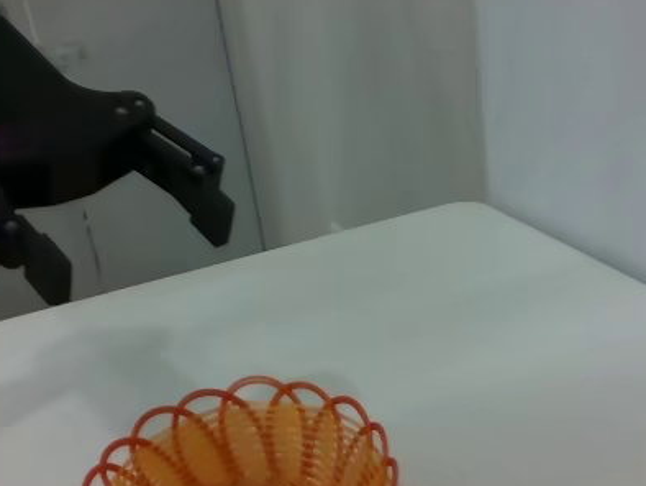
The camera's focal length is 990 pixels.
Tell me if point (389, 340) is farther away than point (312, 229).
no
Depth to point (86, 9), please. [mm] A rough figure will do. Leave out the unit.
1574
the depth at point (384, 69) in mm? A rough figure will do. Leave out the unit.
1127
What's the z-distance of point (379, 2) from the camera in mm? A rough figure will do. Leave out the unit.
1097
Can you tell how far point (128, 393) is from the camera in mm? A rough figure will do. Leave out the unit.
633
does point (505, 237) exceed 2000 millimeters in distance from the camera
no
